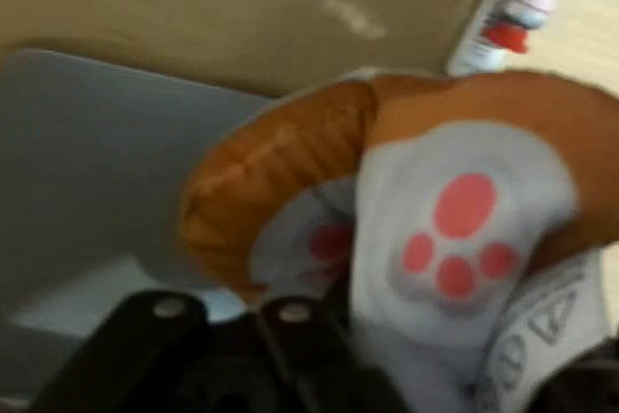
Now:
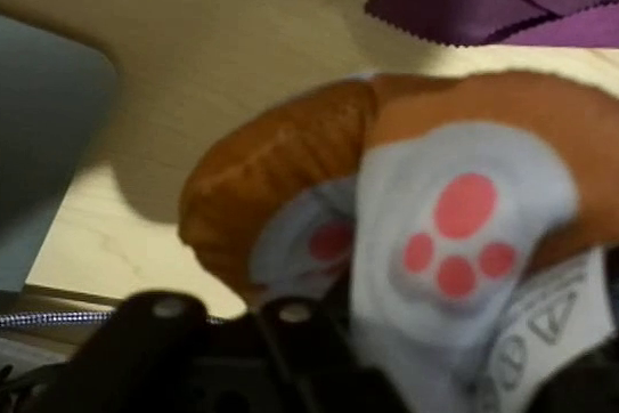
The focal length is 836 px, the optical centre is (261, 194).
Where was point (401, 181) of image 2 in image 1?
moved
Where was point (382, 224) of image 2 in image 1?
moved
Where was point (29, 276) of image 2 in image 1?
hidden
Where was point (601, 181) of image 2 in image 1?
moved
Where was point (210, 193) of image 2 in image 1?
moved
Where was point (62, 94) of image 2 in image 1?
hidden
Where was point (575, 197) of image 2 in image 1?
moved
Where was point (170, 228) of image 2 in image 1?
hidden
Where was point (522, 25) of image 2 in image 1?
out of view
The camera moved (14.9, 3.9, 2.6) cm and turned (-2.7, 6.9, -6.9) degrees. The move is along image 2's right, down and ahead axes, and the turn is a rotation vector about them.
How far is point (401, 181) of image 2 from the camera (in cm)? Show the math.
In image 1: it moved, so can't triangulate
Estimated depth ~ 12.8 cm
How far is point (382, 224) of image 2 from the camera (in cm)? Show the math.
In image 1: it moved, so can't triangulate
Estimated depth ~ 12.8 cm
